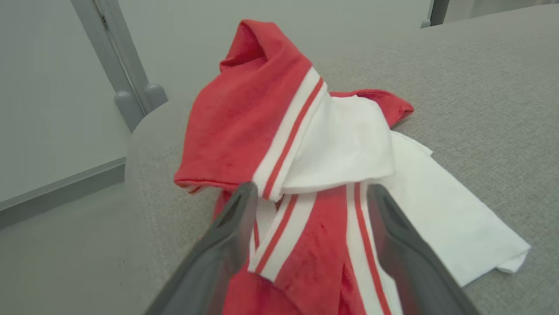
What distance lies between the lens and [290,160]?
0.484ft

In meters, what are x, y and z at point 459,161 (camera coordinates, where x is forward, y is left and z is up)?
(0.206, -0.141, -0.003)

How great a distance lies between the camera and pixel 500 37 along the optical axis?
40.4cm

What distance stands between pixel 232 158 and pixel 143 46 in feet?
1.95

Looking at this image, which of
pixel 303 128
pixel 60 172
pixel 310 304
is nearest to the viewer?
pixel 310 304

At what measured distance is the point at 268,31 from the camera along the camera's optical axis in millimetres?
184

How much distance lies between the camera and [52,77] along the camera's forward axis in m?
0.58

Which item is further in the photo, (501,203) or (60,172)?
(60,172)

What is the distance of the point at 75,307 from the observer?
0.51 m

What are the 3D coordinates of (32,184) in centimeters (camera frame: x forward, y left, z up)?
(65.9, 56.5, -6.3)

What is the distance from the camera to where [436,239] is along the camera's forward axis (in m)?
0.15

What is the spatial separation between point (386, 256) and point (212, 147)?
0.372 ft

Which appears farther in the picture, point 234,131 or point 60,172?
point 60,172

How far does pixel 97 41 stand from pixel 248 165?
610 mm

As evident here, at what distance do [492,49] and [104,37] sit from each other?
2.288ft

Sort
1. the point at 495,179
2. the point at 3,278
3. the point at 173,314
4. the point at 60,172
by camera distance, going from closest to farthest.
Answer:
the point at 173,314 < the point at 495,179 < the point at 3,278 < the point at 60,172

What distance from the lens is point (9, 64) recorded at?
1.766 feet

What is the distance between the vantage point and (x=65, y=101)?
0.61m

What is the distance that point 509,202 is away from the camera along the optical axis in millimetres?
173

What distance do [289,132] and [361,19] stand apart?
853mm

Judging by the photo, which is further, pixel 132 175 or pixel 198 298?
pixel 132 175

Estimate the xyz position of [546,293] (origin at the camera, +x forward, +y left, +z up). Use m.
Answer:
(0.129, -0.140, -0.072)

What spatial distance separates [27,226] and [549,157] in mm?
961
